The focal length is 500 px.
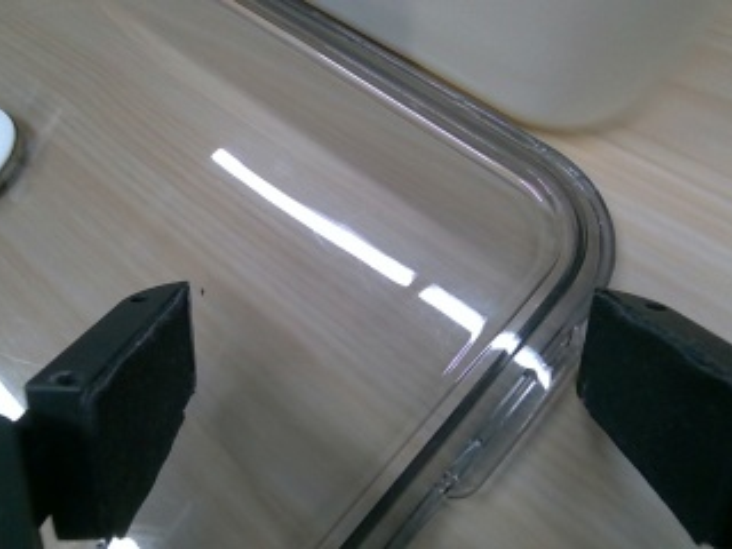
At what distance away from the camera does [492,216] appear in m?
0.120

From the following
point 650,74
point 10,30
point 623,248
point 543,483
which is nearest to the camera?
point 543,483

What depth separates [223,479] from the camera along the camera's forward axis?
9.7cm

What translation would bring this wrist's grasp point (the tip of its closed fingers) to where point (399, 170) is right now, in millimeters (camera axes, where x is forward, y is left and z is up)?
(14, -6, 33)

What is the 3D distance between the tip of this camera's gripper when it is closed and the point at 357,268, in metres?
0.010

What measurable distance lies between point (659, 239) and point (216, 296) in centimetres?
10.2

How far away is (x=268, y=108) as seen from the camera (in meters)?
0.139

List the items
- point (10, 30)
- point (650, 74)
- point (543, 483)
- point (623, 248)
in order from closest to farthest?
point (543, 483), point (623, 248), point (650, 74), point (10, 30)

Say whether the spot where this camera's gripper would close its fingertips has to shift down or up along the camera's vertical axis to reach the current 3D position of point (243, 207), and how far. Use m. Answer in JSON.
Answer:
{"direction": "up", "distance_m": 0.024}

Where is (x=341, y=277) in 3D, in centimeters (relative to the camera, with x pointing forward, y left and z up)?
(11.5, 0.6, -0.1)

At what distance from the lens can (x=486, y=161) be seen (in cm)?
12.7

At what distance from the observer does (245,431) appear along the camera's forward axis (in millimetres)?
101

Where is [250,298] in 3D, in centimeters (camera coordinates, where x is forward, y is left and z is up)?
(11.4, 2.7, -0.6)

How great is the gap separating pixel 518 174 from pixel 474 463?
69 millimetres

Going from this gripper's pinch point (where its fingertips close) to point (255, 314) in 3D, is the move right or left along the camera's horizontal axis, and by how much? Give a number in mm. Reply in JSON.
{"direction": "left", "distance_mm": 28}

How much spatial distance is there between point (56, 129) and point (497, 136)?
126mm

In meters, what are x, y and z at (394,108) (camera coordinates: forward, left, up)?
(0.136, -0.008, 0.045)

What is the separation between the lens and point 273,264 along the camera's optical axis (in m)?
0.118

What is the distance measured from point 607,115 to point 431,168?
0.155ft

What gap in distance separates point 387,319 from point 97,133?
0.101 metres

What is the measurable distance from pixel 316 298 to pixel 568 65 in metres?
0.092

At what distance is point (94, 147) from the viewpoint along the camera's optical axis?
137mm

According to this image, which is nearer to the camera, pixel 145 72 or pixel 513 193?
pixel 513 193

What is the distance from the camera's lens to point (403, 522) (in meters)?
0.093

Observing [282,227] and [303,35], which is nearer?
[282,227]

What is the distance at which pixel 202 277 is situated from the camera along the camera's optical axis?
0.388 ft

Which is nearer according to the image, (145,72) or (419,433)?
(419,433)
